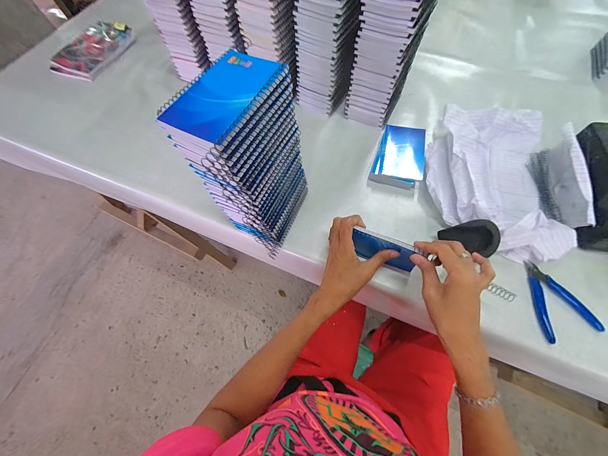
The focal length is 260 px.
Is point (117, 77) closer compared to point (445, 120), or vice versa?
point (445, 120)

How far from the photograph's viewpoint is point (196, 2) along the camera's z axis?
497mm

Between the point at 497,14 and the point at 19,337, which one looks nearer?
the point at 497,14

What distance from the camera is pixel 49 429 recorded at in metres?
0.919

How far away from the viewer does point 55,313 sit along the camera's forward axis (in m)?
1.111

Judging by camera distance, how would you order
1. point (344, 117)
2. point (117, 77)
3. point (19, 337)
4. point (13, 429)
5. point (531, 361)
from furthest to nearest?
point (19, 337) > point (13, 429) > point (117, 77) > point (344, 117) > point (531, 361)

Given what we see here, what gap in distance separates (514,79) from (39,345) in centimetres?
182.9

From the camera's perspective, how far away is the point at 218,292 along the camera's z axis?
1.193m

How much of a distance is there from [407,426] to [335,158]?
1.740ft

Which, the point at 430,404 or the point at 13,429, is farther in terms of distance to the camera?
the point at 13,429

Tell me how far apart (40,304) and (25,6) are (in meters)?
1.102

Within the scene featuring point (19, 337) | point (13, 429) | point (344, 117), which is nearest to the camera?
point (344, 117)

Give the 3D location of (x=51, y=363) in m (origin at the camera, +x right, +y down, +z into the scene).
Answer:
(-1.005, 0.538, 1.024)

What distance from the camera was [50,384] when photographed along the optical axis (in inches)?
39.02

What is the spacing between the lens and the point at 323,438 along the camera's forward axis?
25.6 centimetres

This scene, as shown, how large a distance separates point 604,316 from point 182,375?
4.040 ft

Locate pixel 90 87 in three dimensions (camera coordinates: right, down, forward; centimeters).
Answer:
(-53.8, -35.4, 64.9)

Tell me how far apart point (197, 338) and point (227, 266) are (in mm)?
329

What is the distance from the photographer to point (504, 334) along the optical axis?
1.295 ft

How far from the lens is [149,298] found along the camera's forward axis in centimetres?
115.8

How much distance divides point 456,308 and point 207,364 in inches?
41.23

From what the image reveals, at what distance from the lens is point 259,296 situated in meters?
1.187

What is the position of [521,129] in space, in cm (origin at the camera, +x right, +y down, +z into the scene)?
(42.6, -19.2, 50.3)
